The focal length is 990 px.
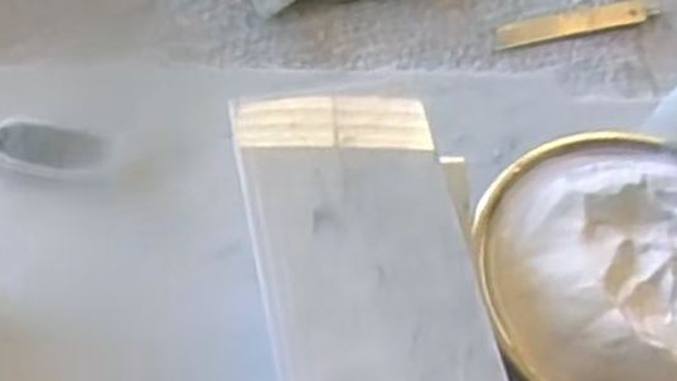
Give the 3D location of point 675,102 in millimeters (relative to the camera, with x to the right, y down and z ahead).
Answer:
(160, -42, 486)

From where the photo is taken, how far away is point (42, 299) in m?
0.460

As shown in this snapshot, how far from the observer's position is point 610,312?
419 millimetres

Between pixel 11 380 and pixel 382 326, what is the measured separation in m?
0.187

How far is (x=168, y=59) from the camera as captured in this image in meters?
0.542

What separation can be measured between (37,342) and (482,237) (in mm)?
208

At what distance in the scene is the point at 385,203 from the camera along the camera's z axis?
14.59 inches

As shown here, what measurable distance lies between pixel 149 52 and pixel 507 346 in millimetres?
255

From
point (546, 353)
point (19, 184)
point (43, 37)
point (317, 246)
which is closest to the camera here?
point (317, 246)

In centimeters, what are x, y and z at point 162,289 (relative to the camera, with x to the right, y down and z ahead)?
(-8.5, 4.8, 47.2)

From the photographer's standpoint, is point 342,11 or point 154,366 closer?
point 154,366

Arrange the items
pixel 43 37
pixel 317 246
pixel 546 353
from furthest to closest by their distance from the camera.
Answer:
pixel 43 37, pixel 546 353, pixel 317 246

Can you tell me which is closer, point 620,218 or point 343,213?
point 343,213

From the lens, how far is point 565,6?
1.932 feet

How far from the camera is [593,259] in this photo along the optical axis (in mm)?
441

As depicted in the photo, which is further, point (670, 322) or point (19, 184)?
point (19, 184)

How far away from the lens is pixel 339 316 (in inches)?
13.59

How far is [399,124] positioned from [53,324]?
190 millimetres

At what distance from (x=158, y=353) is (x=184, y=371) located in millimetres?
15

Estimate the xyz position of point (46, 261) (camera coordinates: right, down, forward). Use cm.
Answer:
(-14.1, 3.4, 47.0)

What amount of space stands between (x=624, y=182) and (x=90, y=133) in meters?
0.262

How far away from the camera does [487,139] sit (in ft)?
1.742

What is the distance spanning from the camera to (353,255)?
0.358 m
